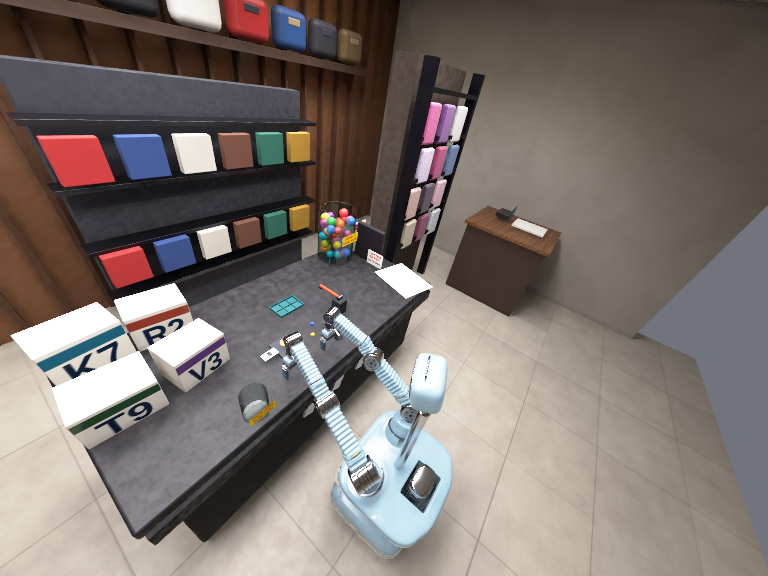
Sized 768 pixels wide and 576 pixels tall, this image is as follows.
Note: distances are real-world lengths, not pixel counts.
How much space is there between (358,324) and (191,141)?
5.456 feet

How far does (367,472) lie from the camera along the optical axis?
1172 millimetres

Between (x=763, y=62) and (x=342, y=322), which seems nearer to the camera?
(x=342, y=322)

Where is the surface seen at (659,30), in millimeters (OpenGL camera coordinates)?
(2405, 2248, -2423)

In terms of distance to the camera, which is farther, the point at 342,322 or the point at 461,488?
the point at 461,488

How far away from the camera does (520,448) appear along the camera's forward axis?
2.142 metres

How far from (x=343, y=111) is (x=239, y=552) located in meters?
4.299

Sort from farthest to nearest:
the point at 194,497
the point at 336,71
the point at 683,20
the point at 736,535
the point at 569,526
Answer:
the point at 336,71, the point at 683,20, the point at 736,535, the point at 569,526, the point at 194,497

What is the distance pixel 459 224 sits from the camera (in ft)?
13.838

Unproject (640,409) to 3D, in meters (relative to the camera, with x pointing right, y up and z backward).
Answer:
(2.439, -1.155, -2.639)

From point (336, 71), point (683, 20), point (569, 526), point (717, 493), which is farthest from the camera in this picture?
point (336, 71)

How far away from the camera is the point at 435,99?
2414mm

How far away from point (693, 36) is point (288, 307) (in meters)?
3.972

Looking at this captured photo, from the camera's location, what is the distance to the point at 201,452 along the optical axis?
44.20 inches

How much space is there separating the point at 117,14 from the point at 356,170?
283.8 cm

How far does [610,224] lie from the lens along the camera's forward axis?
3161 millimetres

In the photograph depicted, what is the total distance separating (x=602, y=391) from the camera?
107.78 inches

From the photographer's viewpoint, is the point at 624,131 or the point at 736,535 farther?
the point at 624,131

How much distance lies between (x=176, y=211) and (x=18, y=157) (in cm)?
83.7

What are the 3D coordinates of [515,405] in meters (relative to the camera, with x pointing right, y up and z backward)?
(1.157, -1.034, -2.442)

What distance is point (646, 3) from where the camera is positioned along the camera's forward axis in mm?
2405

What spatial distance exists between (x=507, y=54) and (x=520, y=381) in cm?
351.8

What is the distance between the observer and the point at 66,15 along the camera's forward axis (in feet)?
5.015
